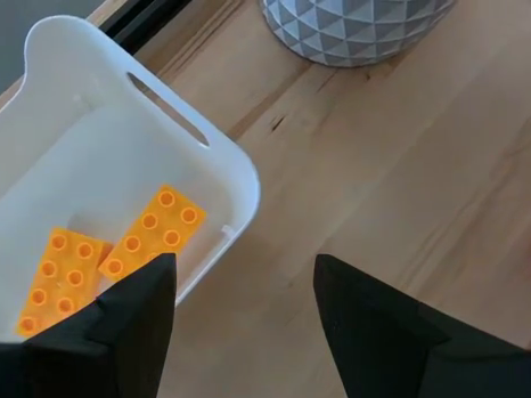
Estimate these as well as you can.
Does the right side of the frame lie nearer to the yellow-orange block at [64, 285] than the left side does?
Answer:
no
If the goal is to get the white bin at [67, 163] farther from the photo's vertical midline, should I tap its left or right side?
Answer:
right
